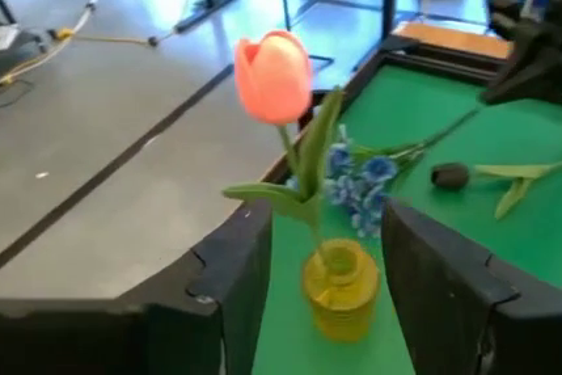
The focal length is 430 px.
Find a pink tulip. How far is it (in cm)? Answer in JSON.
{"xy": [274, 76], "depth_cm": 20.0}
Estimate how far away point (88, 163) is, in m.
1.941
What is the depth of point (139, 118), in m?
2.165
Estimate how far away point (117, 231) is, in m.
1.624
